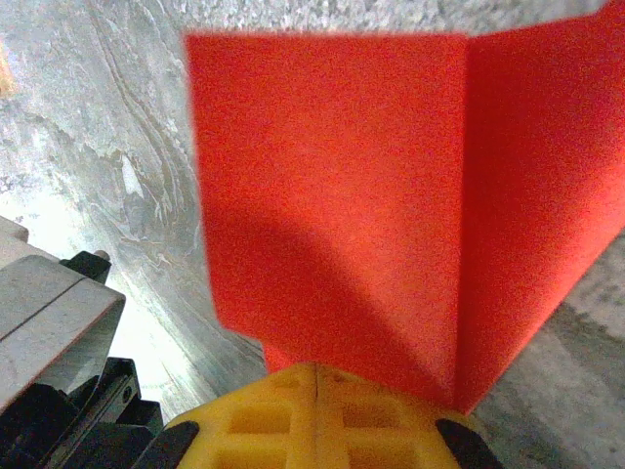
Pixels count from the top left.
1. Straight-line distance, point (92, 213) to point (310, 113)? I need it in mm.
224 mm
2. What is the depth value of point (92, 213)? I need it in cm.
24.0 cm
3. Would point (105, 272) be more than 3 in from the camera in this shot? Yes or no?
yes
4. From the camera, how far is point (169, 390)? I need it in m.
0.224 m
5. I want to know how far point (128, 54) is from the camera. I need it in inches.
5.0 in
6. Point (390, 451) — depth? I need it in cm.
5.9 cm
